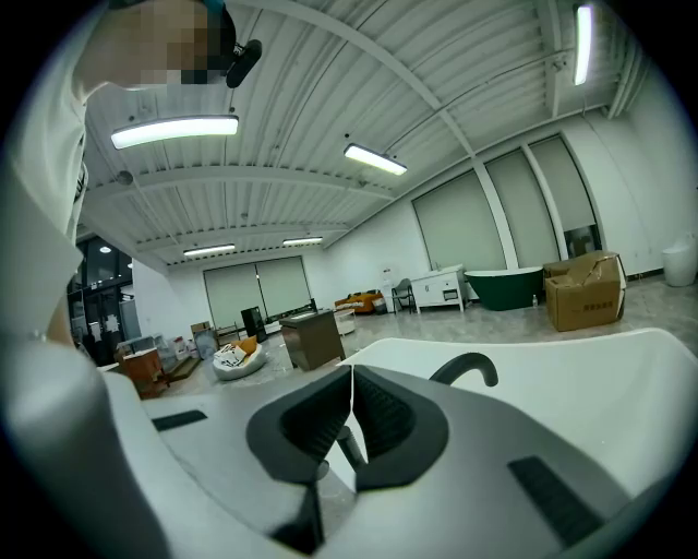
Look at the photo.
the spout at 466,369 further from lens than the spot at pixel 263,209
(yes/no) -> no
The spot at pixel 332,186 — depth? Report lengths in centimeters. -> approximately 260.1 cm
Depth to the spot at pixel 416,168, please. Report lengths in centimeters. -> approximately 288.0 cm
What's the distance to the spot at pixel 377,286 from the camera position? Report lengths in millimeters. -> approximately 4929 mm
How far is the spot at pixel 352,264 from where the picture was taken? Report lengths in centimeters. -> approximately 563.0 cm
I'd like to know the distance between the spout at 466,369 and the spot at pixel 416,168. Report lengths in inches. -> approximately 150.5 in
